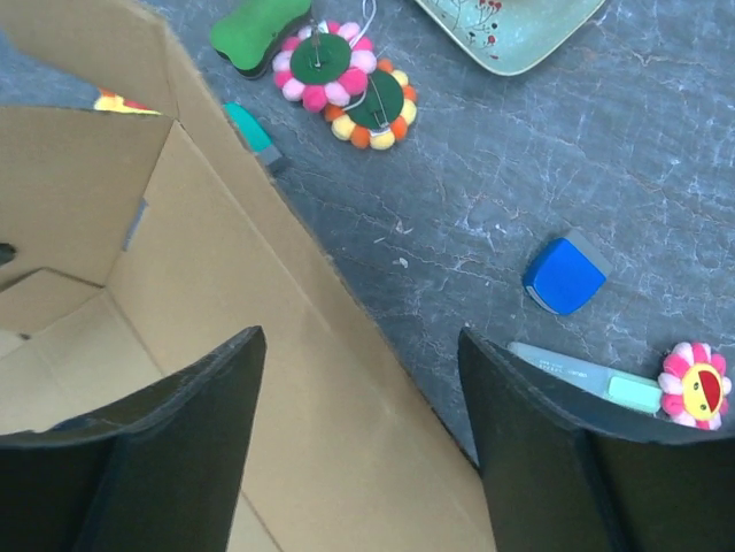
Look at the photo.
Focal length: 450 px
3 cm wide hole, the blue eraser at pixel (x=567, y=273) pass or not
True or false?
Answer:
False
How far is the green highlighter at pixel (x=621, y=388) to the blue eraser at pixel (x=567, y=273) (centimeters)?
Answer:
About 8.9 cm
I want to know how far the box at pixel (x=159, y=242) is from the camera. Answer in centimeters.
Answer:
About 22.5 cm
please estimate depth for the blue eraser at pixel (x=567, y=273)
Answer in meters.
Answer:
About 0.308 m
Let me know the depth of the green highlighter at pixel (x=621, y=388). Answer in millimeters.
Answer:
About 311 mm
